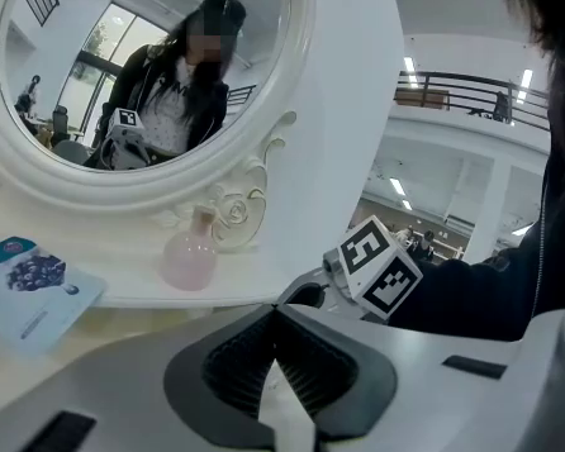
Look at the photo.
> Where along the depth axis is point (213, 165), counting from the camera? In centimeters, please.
28.1 centimeters
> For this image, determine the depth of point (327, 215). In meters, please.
0.662 meters
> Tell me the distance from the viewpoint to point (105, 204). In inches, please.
7.7 inches
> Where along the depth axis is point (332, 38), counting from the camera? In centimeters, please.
32.8 centimeters
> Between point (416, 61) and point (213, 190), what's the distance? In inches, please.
235.0 inches
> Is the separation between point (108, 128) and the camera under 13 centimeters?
no
